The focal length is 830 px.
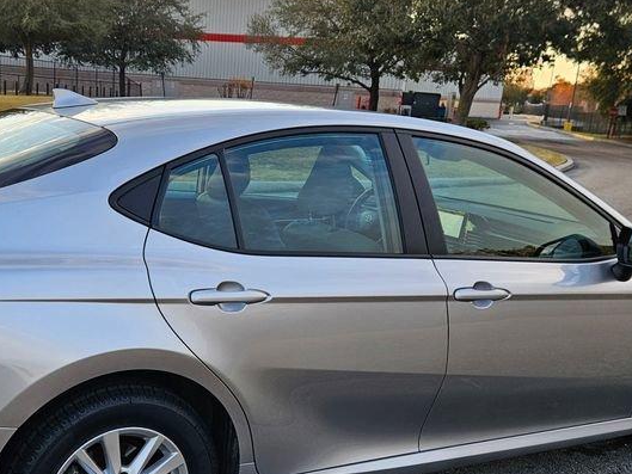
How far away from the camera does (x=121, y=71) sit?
50.0 meters

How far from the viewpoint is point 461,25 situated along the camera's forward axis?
1245 inches

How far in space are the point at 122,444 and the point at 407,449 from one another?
1.20 m

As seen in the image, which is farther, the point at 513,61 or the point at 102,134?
the point at 513,61

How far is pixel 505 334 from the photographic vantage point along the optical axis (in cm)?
334

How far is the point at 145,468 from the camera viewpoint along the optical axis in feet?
8.45

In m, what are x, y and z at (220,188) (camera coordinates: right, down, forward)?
(-0.33, -0.17, 2.86)

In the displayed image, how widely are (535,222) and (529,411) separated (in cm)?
82

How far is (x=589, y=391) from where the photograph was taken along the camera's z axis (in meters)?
3.75

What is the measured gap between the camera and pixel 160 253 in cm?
259

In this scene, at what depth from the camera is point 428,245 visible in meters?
3.24

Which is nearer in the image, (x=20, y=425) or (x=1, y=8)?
(x=20, y=425)

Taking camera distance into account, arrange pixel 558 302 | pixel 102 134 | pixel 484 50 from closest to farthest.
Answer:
pixel 102 134 → pixel 558 302 → pixel 484 50

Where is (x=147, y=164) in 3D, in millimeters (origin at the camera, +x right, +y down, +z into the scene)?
(-558, -241, 2729)

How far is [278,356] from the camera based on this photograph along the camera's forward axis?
275 cm

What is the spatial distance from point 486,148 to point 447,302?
0.83m

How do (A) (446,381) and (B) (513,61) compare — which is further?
(B) (513,61)

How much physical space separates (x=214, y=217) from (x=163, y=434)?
0.74 m

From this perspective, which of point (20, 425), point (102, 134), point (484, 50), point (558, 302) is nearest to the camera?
point (20, 425)

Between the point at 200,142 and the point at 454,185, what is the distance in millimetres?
1179

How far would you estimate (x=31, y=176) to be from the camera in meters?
2.64

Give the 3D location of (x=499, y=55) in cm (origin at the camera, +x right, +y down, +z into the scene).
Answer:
(693, -687, 3362)

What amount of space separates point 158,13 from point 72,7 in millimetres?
10908
